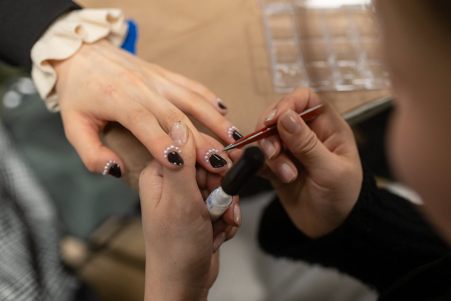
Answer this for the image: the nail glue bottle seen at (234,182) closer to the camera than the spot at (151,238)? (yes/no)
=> yes
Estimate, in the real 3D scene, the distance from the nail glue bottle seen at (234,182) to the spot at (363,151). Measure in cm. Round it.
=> ~19 centimeters
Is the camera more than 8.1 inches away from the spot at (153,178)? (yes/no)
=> yes
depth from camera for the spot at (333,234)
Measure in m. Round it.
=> ~0.42 meters
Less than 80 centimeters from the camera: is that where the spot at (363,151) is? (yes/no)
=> yes
